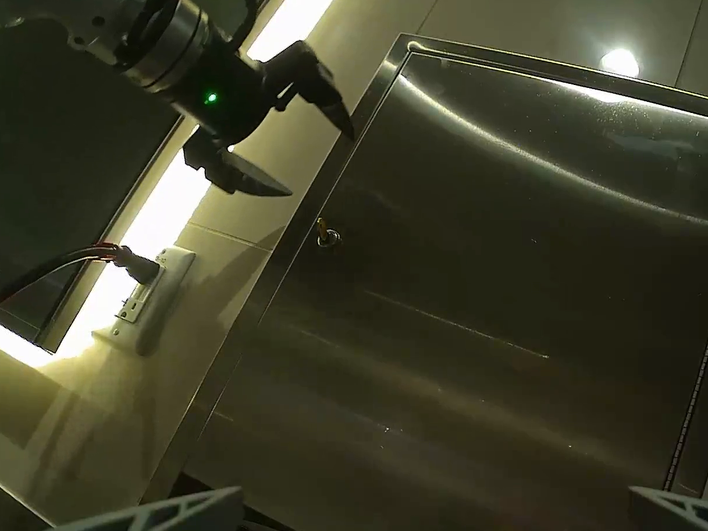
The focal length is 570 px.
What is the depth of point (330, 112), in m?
0.486
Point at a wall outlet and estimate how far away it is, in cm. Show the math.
Pixel: (139, 322)
Opposite edges: (118, 347), (194, 254)
Size in the image = sqrt((194 - 118)**2 + (347 - 254)**2) = 120 px
Physical size ~ 12.2 cm
Distance from the camera = focal length * physical size / size in the image = 570 * 12.2 / 120 = 58.0 cm
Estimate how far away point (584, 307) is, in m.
0.488
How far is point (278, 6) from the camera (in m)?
0.649
